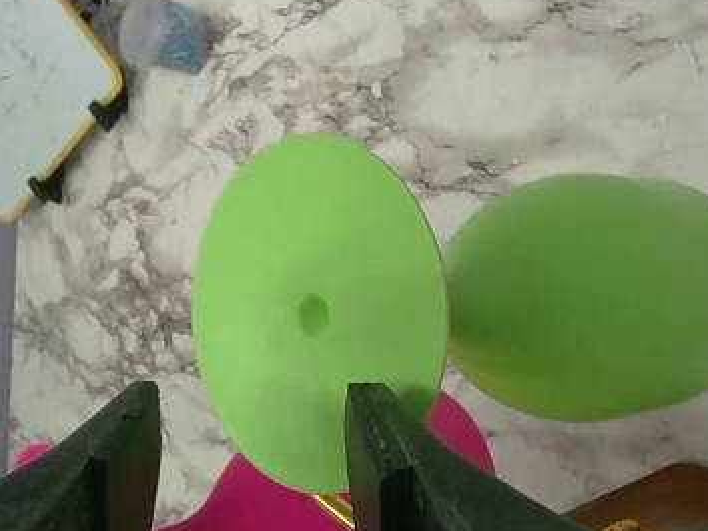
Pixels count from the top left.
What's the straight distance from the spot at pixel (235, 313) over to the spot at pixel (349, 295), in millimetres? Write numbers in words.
thirty-two millimetres

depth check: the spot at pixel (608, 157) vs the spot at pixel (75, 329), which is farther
the spot at pixel (75, 329)

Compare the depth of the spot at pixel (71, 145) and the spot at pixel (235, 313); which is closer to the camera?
the spot at pixel (235, 313)

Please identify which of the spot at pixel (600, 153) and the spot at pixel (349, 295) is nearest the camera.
the spot at pixel (349, 295)

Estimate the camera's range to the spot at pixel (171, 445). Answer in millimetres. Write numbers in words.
six hundred seventy-three millimetres

